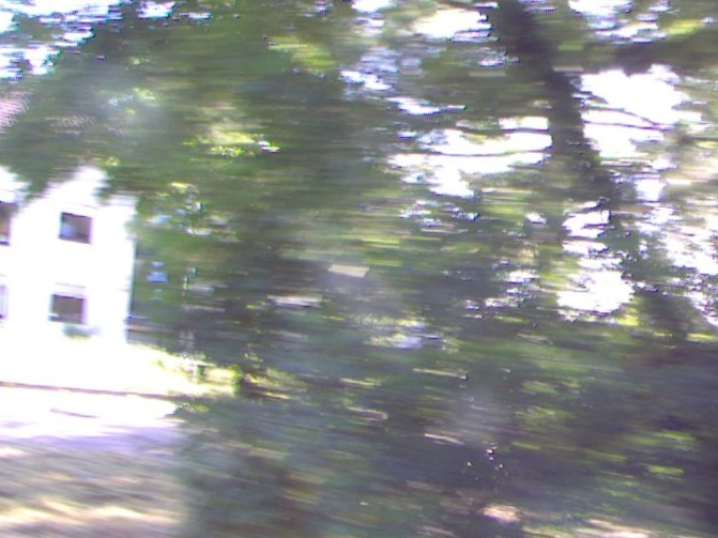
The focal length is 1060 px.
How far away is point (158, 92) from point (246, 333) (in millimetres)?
1999

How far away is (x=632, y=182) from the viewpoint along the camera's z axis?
6.56 meters

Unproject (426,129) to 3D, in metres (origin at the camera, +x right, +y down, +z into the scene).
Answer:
(0.33, -0.62, 5.11)

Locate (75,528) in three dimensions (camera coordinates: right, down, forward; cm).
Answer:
(-177, 162, 716)

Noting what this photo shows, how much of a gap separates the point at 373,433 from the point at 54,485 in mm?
5166

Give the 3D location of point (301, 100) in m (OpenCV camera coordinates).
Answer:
(-0.21, -0.65, 4.61)

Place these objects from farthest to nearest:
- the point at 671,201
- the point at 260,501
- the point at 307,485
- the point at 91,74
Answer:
1. the point at 671,201
2. the point at 91,74
3. the point at 307,485
4. the point at 260,501

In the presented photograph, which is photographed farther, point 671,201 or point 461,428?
point 671,201

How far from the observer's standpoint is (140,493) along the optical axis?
9.39 meters

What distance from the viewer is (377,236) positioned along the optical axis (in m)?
4.66

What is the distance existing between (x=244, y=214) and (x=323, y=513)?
7.12ft

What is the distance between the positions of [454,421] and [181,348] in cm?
148

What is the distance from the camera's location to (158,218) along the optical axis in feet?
23.1

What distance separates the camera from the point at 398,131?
16.5 feet

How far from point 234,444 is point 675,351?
2664mm

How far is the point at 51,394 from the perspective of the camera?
23657 millimetres

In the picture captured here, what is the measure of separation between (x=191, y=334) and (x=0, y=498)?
149 inches

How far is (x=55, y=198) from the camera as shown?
6.79 metres

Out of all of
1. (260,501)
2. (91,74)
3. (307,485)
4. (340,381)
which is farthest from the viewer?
(91,74)

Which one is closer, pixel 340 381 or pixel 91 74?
pixel 340 381

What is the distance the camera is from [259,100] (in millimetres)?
4811

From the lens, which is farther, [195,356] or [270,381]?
[195,356]

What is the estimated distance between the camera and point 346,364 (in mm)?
4426
